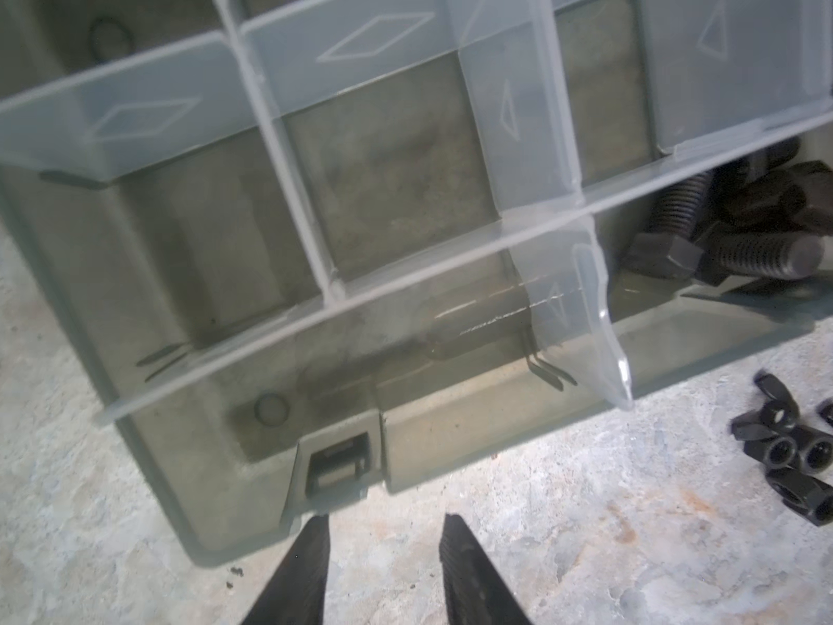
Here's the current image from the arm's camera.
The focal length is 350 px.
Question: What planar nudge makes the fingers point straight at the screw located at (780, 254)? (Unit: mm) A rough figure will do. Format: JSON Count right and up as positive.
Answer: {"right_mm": 139, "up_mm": 54}

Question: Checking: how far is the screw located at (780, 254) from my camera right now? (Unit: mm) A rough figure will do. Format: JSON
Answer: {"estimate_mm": 124}

